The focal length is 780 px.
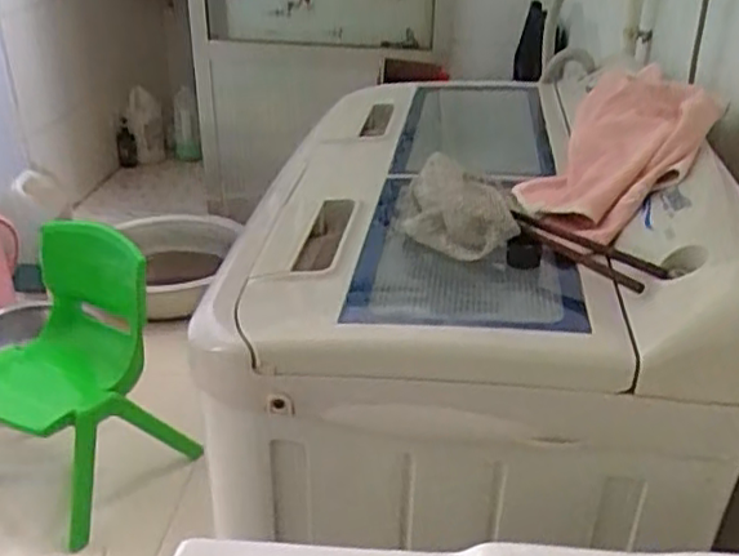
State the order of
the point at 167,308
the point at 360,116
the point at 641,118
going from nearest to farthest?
the point at 641,118, the point at 360,116, the point at 167,308

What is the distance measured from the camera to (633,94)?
74.8cm

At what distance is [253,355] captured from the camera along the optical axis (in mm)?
576

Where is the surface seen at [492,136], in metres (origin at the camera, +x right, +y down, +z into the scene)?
(0.174, -0.201, 1.105)

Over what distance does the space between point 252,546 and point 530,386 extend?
22.0cm

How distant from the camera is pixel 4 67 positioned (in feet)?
7.56

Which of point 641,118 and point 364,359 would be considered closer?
point 364,359

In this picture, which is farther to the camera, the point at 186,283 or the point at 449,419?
the point at 186,283

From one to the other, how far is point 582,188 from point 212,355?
383mm

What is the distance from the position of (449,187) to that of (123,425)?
124.5cm

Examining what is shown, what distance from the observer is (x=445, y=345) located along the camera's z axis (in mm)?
562

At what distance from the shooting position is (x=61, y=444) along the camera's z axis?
5.973 ft

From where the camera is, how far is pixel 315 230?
0.80 metres

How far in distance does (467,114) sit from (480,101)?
0.03 metres

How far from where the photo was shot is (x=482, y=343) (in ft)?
1.82

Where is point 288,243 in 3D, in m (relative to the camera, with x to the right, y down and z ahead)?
(-0.075, -0.032, 0.727)

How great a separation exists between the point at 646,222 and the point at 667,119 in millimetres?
122

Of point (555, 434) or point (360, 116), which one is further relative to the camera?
point (360, 116)

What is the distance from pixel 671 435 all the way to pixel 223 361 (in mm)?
339

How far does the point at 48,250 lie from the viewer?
6.131 feet

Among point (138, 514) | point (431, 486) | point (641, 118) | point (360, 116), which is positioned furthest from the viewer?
point (138, 514)

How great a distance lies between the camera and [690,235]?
23.47 inches

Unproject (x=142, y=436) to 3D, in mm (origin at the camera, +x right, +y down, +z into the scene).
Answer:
(-498, 348, 1730)
